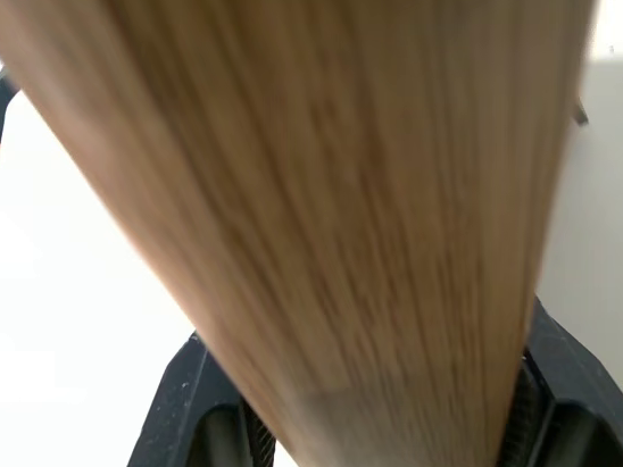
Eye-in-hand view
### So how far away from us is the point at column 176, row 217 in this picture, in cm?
approximately 4.2 cm

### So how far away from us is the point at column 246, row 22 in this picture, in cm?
approximately 3.3 cm

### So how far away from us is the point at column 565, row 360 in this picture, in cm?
approximately 6.2 cm

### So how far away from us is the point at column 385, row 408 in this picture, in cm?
approximately 5.8 cm

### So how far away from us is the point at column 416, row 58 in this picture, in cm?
approximately 3.5 cm

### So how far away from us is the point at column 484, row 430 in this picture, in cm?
approximately 6.3 cm

